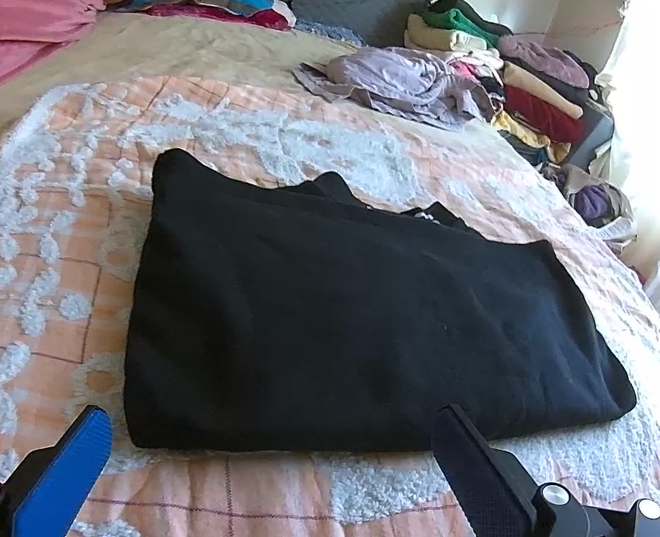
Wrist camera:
Which is further into the scene, the surface at <222, 462> or the surface at <307, 4>?

surface at <307, 4>

Tell which is farther away: the surface at <474, 439> or the surface at <284, 192>.

surface at <284, 192>

Looking at this photo, what's the depth of the surface at <189, 448>, in metres? Number only.

0.151

If you measured from the camera, would the surface at <328, 5> or the surface at <313, 482> be closer?

surface at <313, 482>

Please determine how far apart the surface at <222, 462> and the surface at <313, 482> are. Give it in metres. Number only.

0.046

How far apart are the surface at <307, 4> and the surface at <284, 192> in real space, point to point, in metres? Number only.

1.819

